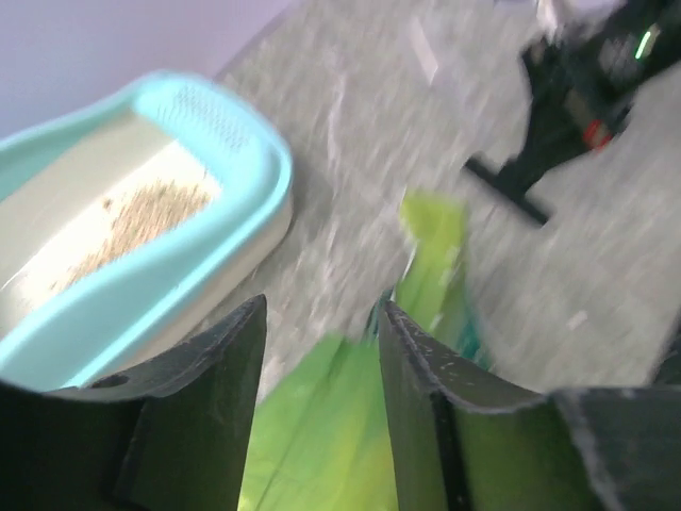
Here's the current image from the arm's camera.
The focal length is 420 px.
gripper tip distance to the litter box at (x=203, y=267) (m): 0.299
depth to the pouch at (x=320, y=427) (m): 0.243
side offset the pouch at (x=320, y=427) (m): 0.005 left
